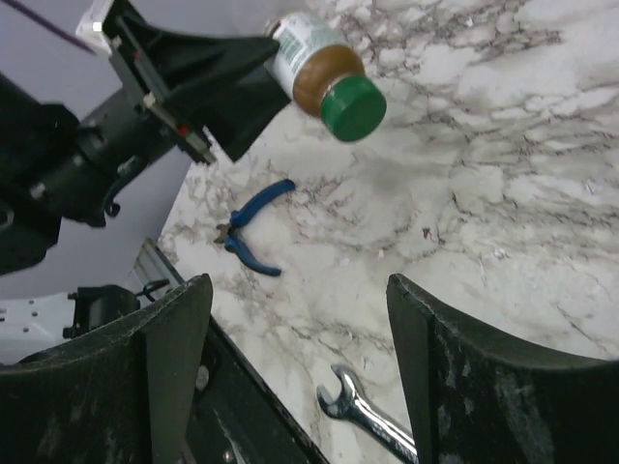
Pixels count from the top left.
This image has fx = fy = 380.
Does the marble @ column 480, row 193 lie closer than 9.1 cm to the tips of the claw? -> no
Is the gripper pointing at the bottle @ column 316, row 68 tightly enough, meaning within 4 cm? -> yes
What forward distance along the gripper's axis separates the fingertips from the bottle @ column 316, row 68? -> Roughly 5.9 in.
